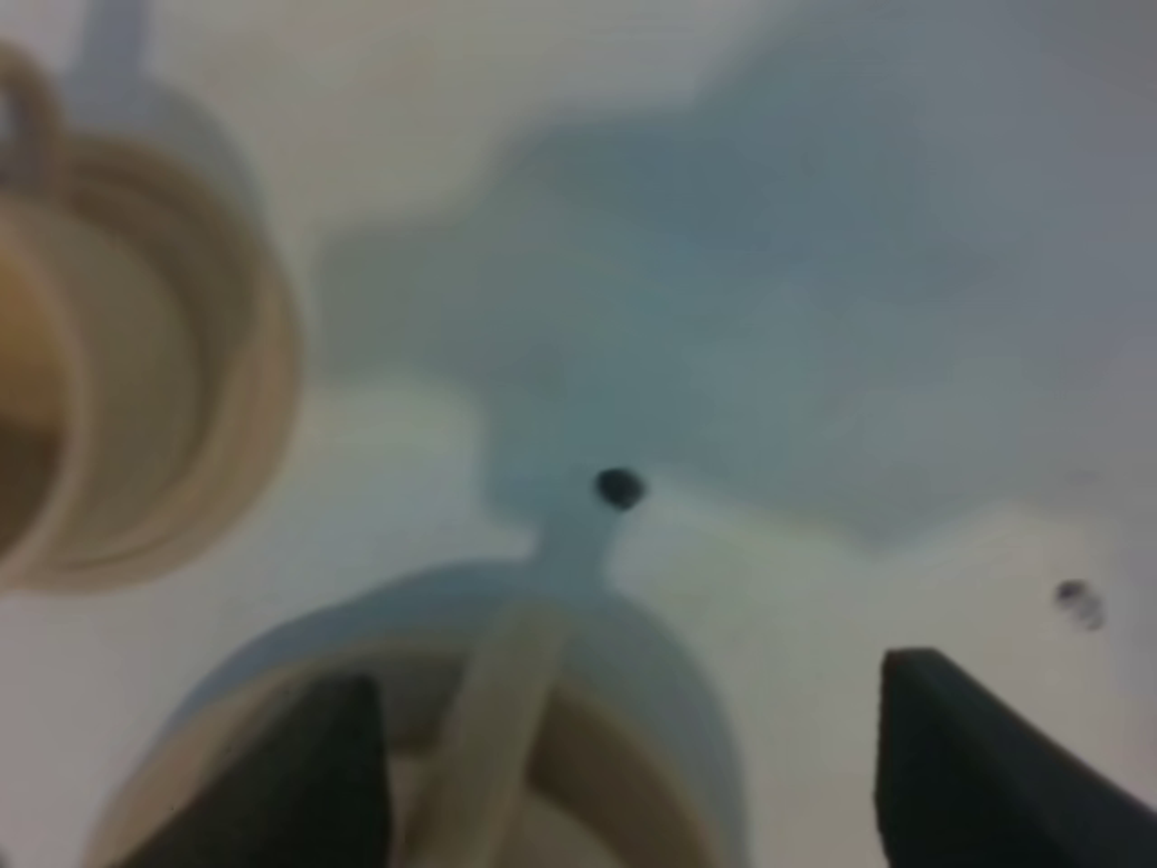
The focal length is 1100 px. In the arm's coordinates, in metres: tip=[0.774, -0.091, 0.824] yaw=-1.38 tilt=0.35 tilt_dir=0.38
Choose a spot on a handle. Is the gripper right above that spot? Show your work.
Handle: pixel (498, 713)
Where the gripper would land: (610, 598)
Offset right in the image ≈ -0.017 m
Offset up in the image ≈ -0.015 m
Image right, in the arm's axes = (cos(yaw), sin(yaw)) = (cos(-1.38), sin(-1.38)) = (0.190, -0.982)
Image up, in the arm's axes = (-sin(yaw), cos(yaw)) = (0.982, 0.190)
Move = offset right × image right + offset up × image up = -0.017 × (0.190, -0.982) + (-0.015) × (0.982, 0.190) = (-0.018, 0.014) m
New position = tip + move = (0.774, -0.091) + (-0.018, 0.014) = (0.756, -0.077) m
Distance to move = √((-0.018)² + 0.014²) = 0.023 m
Lined up (within 0.02 m)? 0.023 ≥ 0.02, so no
